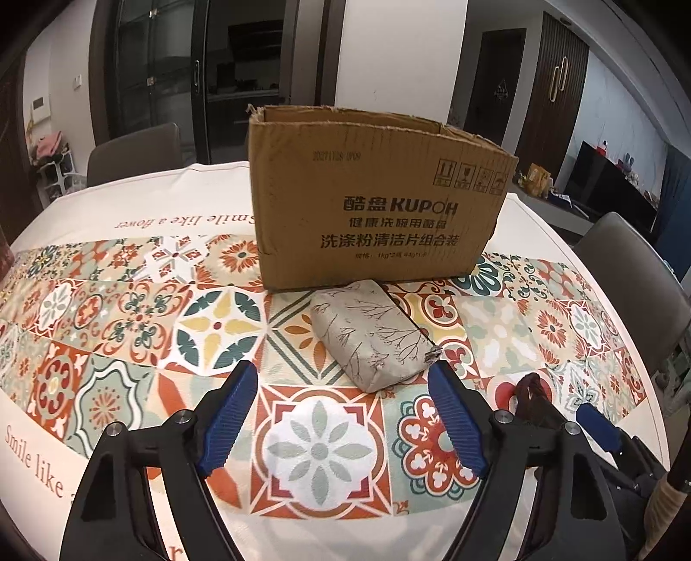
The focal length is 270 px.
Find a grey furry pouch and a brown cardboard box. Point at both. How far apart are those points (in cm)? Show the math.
Grey furry pouch: at (366, 332), depth ≈ 19.5 cm
Brown cardboard box: at (356, 195), depth ≈ 18.7 cm
Gap across the image ≈ 10.1 cm
Depth gap = 19.5 − 18.7 = 0.8 cm
Distance = √(gap across the image² + depth gap²) = √(10.1² + 0.8²) = 10.1 cm
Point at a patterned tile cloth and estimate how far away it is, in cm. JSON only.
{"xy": [123, 330], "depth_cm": 19.1}
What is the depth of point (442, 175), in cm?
18.5
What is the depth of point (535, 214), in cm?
49.3
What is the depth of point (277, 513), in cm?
11.7
